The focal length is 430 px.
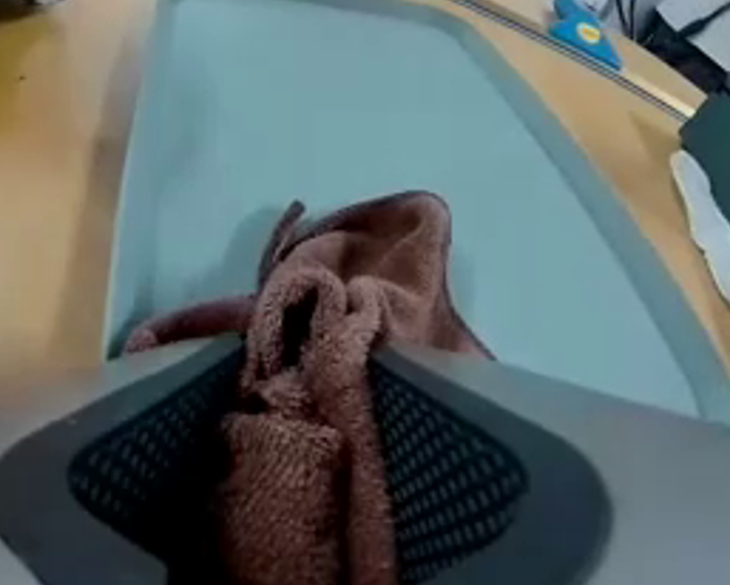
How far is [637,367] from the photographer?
0.187 metres

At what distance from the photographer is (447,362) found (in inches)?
4.14

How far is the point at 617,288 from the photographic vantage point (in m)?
0.209

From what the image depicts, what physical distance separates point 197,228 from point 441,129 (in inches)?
5.86

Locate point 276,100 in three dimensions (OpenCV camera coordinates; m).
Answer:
(-0.042, -0.092, 0.191)

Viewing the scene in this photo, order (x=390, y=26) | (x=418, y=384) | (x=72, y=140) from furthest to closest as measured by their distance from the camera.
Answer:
1. (x=390, y=26)
2. (x=72, y=140)
3. (x=418, y=384)

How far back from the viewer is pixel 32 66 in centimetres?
14.4

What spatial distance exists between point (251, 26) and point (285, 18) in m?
0.029

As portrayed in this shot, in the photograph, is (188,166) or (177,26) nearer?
(188,166)

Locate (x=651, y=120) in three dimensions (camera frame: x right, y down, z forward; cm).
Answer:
(28.0, -14.2, 35.7)

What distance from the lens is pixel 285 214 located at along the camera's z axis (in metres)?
0.159

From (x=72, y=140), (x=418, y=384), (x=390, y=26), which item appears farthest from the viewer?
(x=390, y=26)

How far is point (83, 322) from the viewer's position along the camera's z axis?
115 mm

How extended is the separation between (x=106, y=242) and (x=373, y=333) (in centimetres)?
9.1

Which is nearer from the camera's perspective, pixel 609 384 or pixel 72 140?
pixel 72 140

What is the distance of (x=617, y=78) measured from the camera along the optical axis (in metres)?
0.383

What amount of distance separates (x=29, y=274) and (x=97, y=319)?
0.027 meters

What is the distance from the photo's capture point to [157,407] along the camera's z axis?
8.2cm

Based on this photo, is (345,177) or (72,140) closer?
(72,140)

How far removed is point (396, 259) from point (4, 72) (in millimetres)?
190

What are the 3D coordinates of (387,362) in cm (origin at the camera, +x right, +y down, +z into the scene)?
(0.5, 1.6, 10.5)

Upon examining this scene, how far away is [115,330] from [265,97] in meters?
0.134

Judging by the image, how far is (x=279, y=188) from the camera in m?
0.167
